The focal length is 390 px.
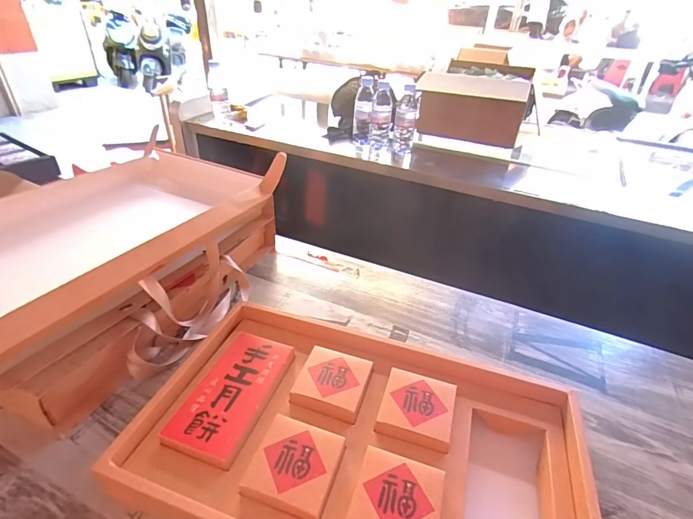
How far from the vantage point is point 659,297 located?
1104 millimetres

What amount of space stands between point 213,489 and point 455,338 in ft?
1.350

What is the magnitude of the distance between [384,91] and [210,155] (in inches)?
26.21

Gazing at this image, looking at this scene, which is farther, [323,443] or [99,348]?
[99,348]

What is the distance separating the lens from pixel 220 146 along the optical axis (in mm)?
1348

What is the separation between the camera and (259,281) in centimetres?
74.9

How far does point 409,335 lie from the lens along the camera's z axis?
0.643m

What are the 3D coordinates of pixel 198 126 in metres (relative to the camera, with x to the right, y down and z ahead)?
(-0.503, -0.452, 1.328)

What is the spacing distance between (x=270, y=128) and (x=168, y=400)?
98.1cm

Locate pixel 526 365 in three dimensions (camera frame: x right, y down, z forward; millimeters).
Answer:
(277, 164, 601)

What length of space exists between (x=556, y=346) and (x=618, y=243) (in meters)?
0.750

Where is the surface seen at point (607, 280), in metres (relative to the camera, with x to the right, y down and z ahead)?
(0.813, 0.065, 1.218)

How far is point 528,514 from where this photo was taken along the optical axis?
424mm

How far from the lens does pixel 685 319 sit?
1065mm

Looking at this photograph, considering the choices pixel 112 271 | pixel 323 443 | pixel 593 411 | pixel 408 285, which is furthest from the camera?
pixel 408 285

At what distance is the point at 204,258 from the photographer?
2.169 feet

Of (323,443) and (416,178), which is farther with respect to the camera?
(416,178)

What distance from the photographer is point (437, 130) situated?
1.289 meters

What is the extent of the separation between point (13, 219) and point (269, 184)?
16.12 inches

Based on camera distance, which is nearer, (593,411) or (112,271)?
(112,271)

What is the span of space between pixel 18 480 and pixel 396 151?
102.7cm

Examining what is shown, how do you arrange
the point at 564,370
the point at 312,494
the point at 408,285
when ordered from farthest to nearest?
the point at 408,285 > the point at 564,370 > the point at 312,494

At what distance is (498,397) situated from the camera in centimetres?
50.3
